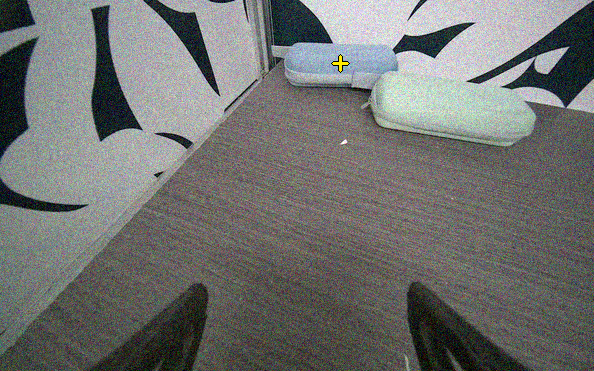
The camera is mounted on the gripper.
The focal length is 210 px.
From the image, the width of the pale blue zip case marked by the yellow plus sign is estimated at 0.068 m.
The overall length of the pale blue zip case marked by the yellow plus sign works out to 0.173 m.
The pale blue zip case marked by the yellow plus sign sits 0.309 m from the camera.
